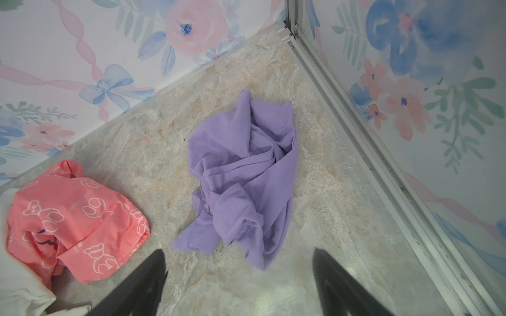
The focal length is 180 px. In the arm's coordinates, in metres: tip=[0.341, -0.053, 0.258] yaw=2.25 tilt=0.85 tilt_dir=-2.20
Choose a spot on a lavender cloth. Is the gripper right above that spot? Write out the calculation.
Lavender cloth: pixel (243, 145)
Going straight down, the gripper lands at: (273, 237)
Offset right in the picture ≈ -0.042 m
Offset up in the picture ≈ 0.142 m
Picture right, in the arm's axes = (cos(yaw), sin(yaw)) = (cos(2.25), sin(2.25)) = (-0.628, 0.778)
Picture up, in the arm's axes = (-sin(yaw), cos(yaw)) = (-0.778, -0.628)
Move = offset right × picture right + offset up × picture up = -0.042 × (-0.628, 0.778) + 0.142 × (-0.778, -0.628) = (-0.084, -0.122) m
New position = tip + move = (0.341, -0.053) + (-0.084, -0.122) = (0.257, -0.175) m
Distance to move = √((-0.084)² + (-0.122)²) = 0.148 m
Lined up (within 0.02 m)? 0.148 ≥ 0.02, so no
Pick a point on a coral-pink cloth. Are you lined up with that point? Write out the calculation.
Coral-pink cloth: pixel (78, 227)
Going straight down, the gripper lands at: (273, 237)
Offset right in the picture ≈ -0.375 m
Offset up in the picture ≈ 0.013 m
Picture right, in the arm's axes = (cos(yaw), sin(yaw)) = (cos(2.25), sin(2.25)) = (-0.628, 0.778)
Picture up, in the arm's axes = (-sin(yaw), cos(yaw)) = (-0.778, -0.628)
Move = offset right × picture right + offset up × picture up = -0.375 × (-0.628, 0.778) + 0.013 × (-0.778, -0.628) = (0.225, -0.300) m
New position = tip + move = (0.341, -0.053) + (0.225, -0.300) = (0.566, -0.353) m
Distance to move = √(0.225² + (-0.300)²) = 0.375 m
Lined up (within 0.02 m)? 0.375 ≥ 0.02, so no
